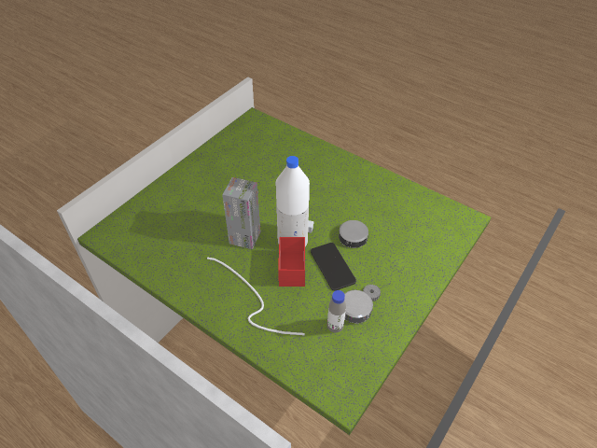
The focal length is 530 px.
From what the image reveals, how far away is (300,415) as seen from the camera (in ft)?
6.532

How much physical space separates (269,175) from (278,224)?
12.42 inches

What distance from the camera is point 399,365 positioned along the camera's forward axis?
6.992ft

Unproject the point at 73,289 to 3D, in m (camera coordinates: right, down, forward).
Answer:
(-0.366, 0.107, 0.856)

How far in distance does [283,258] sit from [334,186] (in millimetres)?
338

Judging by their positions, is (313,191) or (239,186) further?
(313,191)

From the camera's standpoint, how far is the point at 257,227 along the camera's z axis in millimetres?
1527

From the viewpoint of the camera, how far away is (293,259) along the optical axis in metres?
1.498

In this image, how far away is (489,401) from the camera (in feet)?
6.667

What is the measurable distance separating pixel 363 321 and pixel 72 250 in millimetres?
1706

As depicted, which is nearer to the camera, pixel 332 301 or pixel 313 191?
pixel 332 301

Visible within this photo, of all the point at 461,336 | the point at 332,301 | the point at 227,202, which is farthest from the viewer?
the point at 461,336

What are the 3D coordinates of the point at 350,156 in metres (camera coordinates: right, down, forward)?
(0.177, -0.231, 1.800)

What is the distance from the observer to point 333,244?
152.9cm

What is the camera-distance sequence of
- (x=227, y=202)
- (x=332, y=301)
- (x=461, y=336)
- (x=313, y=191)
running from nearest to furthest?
(x=332, y=301), (x=227, y=202), (x=313, y=191), (x=461, y=336)

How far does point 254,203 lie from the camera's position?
143.5 centimetres

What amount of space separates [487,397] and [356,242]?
0.996 m

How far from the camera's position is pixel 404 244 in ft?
5.058

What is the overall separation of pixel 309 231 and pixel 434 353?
3.108ft

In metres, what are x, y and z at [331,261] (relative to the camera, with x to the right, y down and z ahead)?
(0.093, 0.106, 1.486)

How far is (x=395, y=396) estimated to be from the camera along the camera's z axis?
6.708ft

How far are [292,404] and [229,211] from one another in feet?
3.116
